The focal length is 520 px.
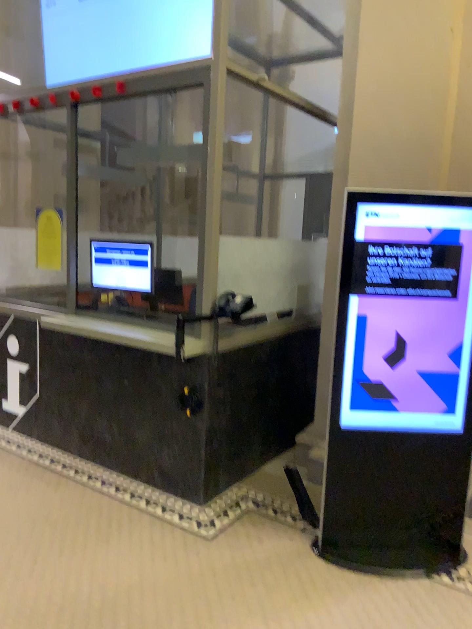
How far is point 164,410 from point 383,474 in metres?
1.31

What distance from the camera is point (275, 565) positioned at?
8.39 ft

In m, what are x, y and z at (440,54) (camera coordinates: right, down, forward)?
(1.13, -1.40, 2.88)

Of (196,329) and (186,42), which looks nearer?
(196,329)

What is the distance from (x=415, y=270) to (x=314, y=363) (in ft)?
4.34

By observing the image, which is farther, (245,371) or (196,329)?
(245,371)

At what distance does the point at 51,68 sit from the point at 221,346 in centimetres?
281

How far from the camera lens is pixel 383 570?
254 centimetres

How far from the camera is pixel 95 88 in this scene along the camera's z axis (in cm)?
328

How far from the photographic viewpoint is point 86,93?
10.9 feet

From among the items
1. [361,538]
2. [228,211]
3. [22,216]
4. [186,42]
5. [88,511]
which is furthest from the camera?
[22,216]

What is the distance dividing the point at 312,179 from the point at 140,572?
2.94m

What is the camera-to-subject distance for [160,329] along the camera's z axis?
3.03 metres

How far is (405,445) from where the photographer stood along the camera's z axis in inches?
103

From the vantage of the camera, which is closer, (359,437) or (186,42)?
(359,437)

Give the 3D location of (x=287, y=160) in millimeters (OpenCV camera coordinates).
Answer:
(400, -1126, 3975)

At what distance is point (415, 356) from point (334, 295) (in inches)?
19.9

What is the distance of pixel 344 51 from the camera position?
121 inches

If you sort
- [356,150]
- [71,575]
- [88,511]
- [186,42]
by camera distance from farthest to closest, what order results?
1. [186,42]
2. [356,150]
3. [88,511]
4. [71,575]

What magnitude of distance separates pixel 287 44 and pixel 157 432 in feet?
9.38

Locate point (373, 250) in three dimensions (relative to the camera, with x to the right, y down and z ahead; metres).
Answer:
(0.67, -0.27, 2.52)

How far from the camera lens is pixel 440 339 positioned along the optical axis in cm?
259

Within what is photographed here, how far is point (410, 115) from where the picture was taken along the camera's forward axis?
2979mm
